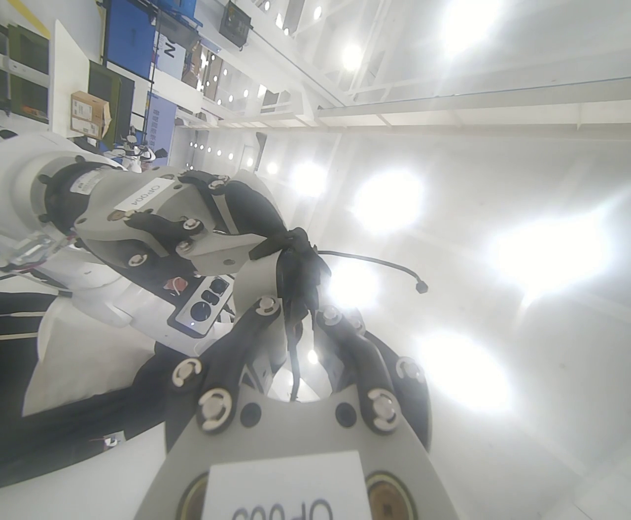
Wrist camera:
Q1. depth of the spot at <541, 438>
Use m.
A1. approx. 2.58 m

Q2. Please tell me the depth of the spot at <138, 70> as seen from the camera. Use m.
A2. approx. 4.09 m

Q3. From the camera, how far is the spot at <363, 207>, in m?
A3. approx. 4.30 m

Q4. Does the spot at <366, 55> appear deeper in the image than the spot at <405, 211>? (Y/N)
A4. Y

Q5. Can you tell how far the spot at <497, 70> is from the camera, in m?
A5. approx. 2.94 m

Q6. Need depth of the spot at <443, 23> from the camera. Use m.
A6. approx. 3.39 m

